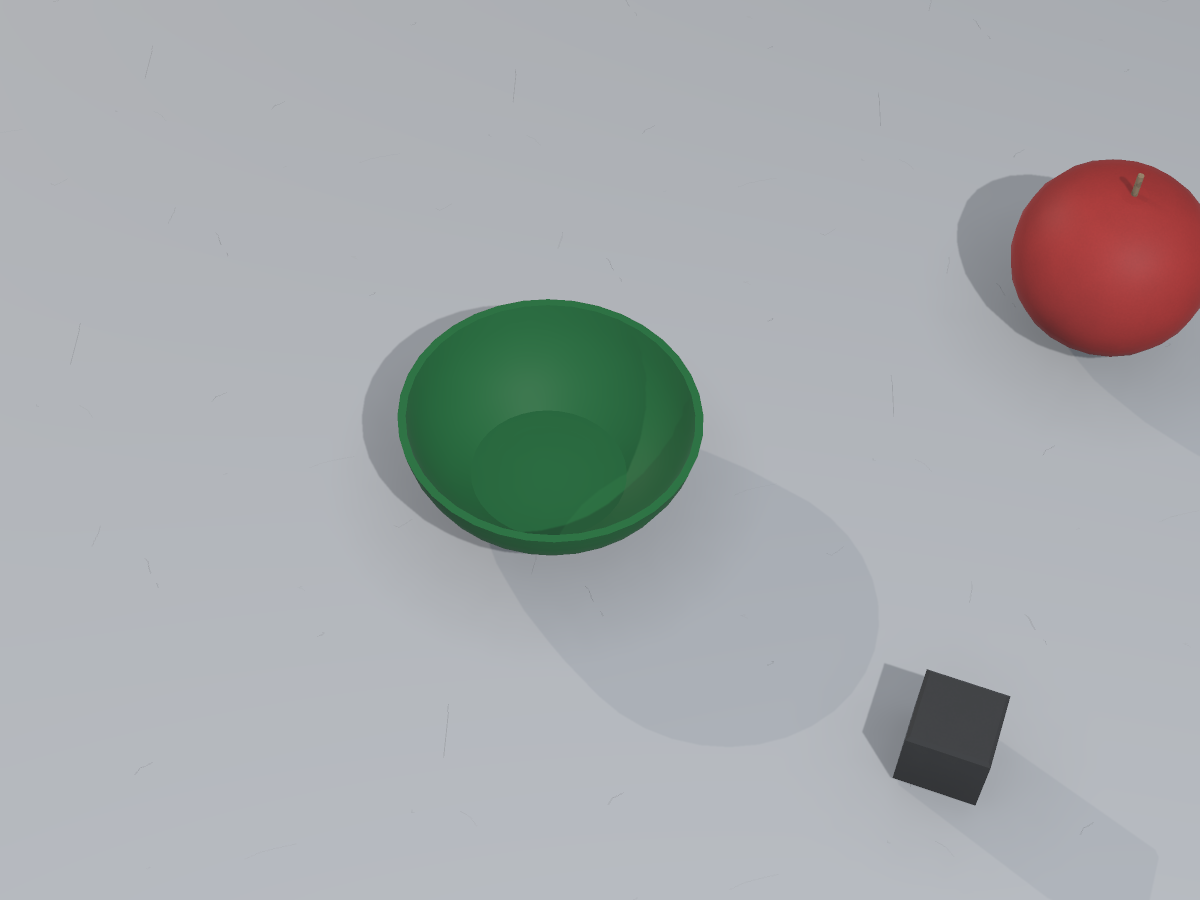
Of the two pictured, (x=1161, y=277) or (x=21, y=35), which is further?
(x=21, y=35)

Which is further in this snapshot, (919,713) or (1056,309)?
(1056,309)

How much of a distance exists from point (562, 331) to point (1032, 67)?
0.28 metres

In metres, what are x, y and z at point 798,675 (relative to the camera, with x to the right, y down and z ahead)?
(0.071, 0.080, 0.738)

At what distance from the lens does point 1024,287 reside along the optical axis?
31.81 inches

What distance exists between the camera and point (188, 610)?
0.74 m

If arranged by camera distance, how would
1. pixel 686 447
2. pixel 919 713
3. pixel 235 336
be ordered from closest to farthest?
pixel 919 713
pixel 686 447
pixel 235 336

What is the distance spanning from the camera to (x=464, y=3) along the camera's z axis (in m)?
0.94

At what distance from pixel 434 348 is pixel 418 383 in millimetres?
15

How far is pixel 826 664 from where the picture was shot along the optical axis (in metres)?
0.74

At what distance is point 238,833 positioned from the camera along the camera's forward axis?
27.25 inches

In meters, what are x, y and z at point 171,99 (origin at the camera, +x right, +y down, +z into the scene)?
(-0.186, -0.152, 0.898)

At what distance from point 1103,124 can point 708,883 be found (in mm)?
410

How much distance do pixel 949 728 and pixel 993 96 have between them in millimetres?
343

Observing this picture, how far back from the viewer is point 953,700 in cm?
70.0

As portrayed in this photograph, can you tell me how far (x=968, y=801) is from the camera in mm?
708

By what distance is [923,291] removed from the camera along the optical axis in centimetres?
84.9
